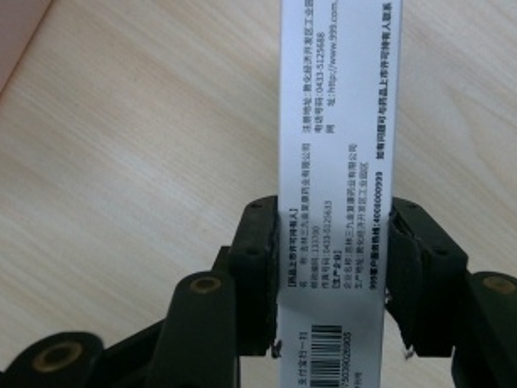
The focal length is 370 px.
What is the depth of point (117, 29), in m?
0.172
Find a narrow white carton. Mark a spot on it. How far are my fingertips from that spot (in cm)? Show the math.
Where the fingertips would meet: pixel (326, 230), depth ≈ 11.2 cm
Narrow white carton: pixel (339, 34), depth ≈ 8.4 cm
Ahead = object depth − fingertip depth = 8.4 − 11.2 = -2.8 cm
Right of the fingertips ≈ 0.1 cm
Down from the fingertips ≈ -4.7 cm
Total distance = √(ahead² + right² + down²) = √((-2.8)² + 0.1² + (-4.7)²) = 5.5 cm
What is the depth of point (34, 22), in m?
0.163
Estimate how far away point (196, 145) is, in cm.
18.2
